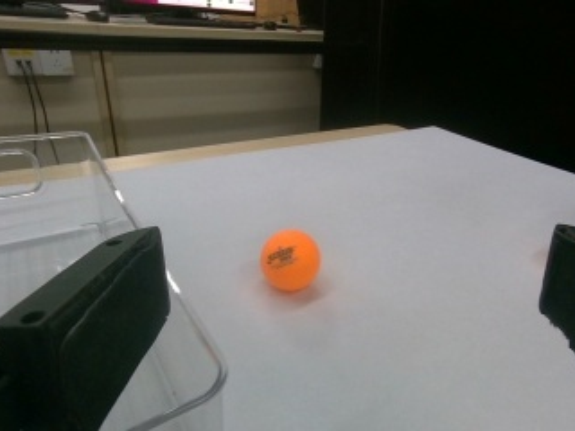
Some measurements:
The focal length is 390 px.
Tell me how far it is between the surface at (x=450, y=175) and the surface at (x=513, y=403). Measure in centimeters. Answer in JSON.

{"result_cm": 32.9}

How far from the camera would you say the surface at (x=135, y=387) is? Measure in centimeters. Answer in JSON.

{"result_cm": 19.6}

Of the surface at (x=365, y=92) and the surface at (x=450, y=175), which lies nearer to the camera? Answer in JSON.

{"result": "surface at (x=450, y=175)"}

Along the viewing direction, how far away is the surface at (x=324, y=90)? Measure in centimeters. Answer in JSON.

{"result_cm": 144.3}

